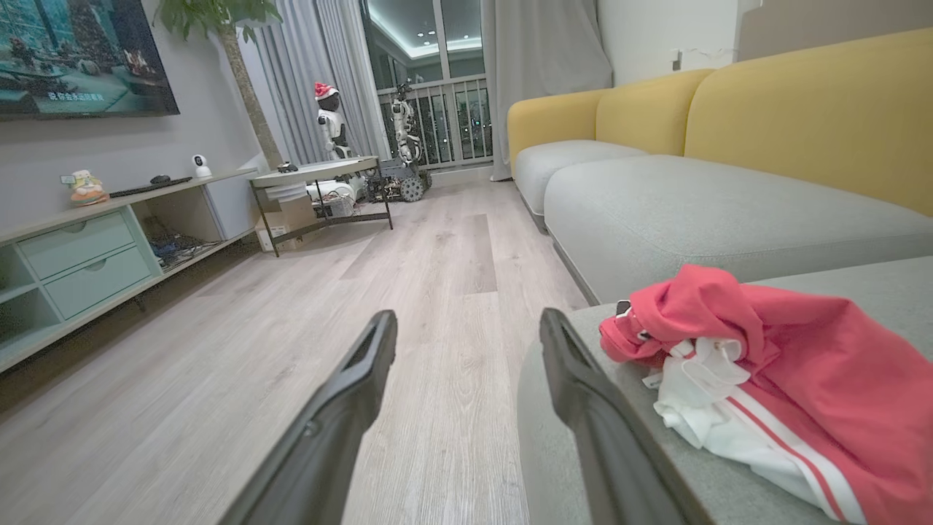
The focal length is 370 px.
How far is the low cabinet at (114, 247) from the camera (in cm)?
140.5
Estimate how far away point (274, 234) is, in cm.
220.1
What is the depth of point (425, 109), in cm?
369.2
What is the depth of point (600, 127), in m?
2.502
